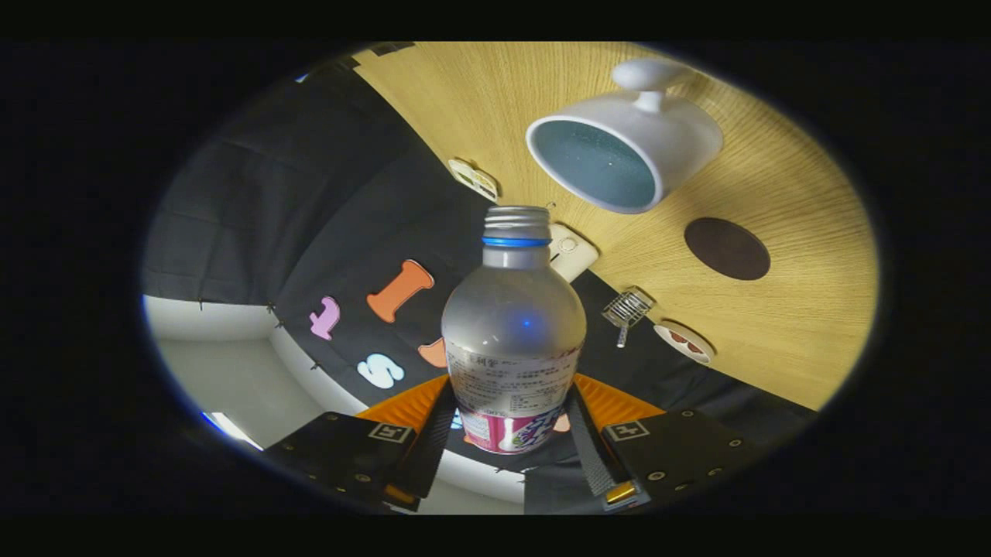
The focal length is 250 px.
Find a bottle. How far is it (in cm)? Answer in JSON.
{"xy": [514, 312], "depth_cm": 9.4}
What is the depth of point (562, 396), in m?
0.115
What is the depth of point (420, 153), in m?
0.735
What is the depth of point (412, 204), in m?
0.784
